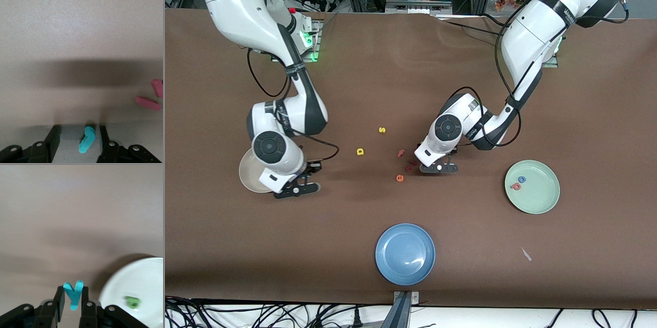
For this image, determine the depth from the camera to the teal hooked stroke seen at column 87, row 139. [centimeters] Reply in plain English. About 15.6 centimeters.
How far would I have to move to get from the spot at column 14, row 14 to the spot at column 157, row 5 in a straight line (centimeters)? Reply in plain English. Best guess: 13.9 centimeters.
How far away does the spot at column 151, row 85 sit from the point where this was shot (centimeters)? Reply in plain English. Roughly 14.6 centimeters from the viewpoint.
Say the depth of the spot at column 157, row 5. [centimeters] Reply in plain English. It's 12.5 centimeters away.
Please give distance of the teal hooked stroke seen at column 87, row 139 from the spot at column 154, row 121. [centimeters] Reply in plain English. About 8.6 centimeters.
